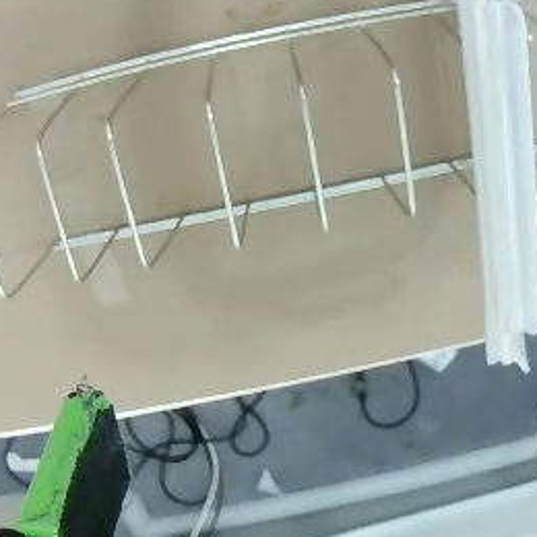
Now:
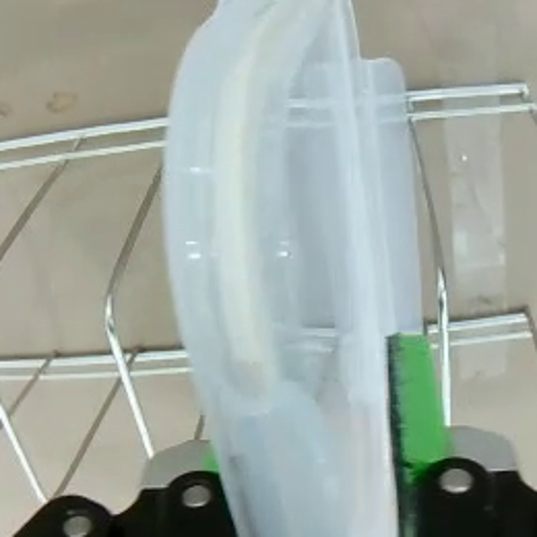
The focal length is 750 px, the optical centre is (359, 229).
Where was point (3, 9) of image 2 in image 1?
out of view
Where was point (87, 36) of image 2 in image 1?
out of view
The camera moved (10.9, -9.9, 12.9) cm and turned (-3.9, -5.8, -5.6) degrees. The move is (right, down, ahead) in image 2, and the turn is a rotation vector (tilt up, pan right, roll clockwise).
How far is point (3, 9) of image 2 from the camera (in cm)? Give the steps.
Match in image 1: out of view, so can't triangulate
Depth ≈ 22.9 cm
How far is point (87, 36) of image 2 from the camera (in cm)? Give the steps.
Match in image 1: out of view, so can't triangulate
Depth ≈ 23.2 cm
